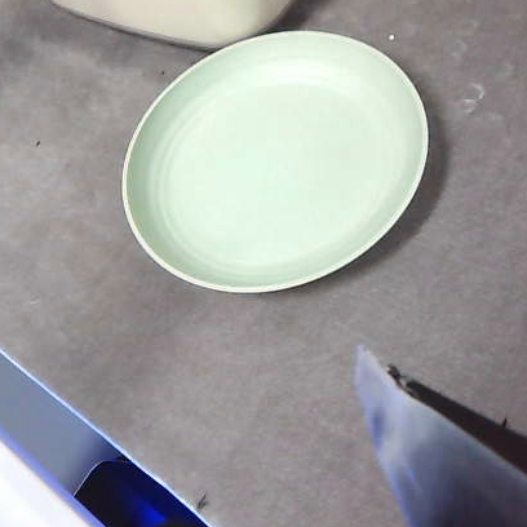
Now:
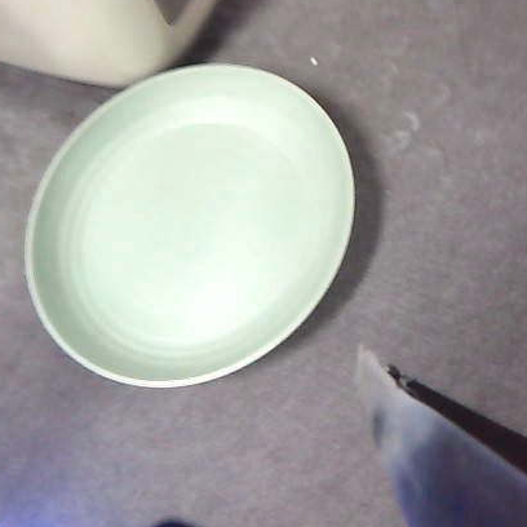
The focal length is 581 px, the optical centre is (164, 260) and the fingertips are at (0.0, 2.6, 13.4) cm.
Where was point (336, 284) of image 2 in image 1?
[402, 222]
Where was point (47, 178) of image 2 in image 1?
[142, 121]
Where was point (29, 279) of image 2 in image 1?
[124, 202]
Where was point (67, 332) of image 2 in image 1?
[157, 247]
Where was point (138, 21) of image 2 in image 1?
out of view
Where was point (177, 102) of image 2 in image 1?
[267, 63]
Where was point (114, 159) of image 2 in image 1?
[204, 109]
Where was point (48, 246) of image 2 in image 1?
[140, 178]
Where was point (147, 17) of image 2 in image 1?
out of view
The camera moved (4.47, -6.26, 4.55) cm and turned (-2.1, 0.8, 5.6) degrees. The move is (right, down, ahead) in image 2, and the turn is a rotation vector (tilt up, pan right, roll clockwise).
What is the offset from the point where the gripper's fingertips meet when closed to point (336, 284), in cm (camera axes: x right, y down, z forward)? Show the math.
In image 1: (402, 222)
Lens distortion: small
With the camera's turn undone = (402, 222) rotated by (2.1, -0.8, -5.6) degrees = (388, 178)
Disparity in y = 178 - 284 = -106 px
Pixels from centre = 178 - 260 = -82 px
Depth = (focal length * move down - pixels from centre * move ahead) / disparity = (581 * (-6.26) - (-82) * 4.55) / (-106) = (-3637.06 - (-373.1)) / (-106) = -3263.96 / (-106) = 30.8 cm
Right of the camera = (x - centre x) * depth / focal length = (336 - 164) * 30.8 / 581 = 9.1 cm
Down from the camera = (y - centre y) * depth / focal length = (284 - 260) * 30.8 / 581 = 1.3 cm
From the fingertips = (right, down, depth) - fingertips = (9.1, 1.3, 30.8) - (0.0, 2.6, 13.4) = (9.1, -1.3, 17.4) cm
Would the fingertips close on that exact spot? no
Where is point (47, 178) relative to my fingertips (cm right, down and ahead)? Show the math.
In image 1: (142, 121)
Lens distortion: small
With the camera's turn undone = (142, 121) rotated by (2.1, -0.8, -5.6) degrees = (119, 101)
Disparity in y = 101 - 178 = -77 px
Pixels from centre = 101 - 260 = -159 px
Depth = (focal length * move down - pixels from centre * move ahead) / disparity = (581 * (-6.26) - (-159) * 4.55) / (-77) = (-3637.06 - (-723.45)) / (-77) = -2913.61 / (-77) = 37.8 cm
Right of the camera = (x - centre x) * depth / focal length = (47 - 164) * 37.8 / 581 = -7.6 cm
Down from the camera = (y - centre y) * depth / focal length = (178 - 260) * 37.8 / 581 = -5.3 cm
From the fingertips = (right, down, depth) - fingertips = (-7.6, -5.3, 37.8) - (0.0, 2.6, 13.4) = (-7.6, -7.9, 24.4) cm
Would the fingertips close on that exact spot? no
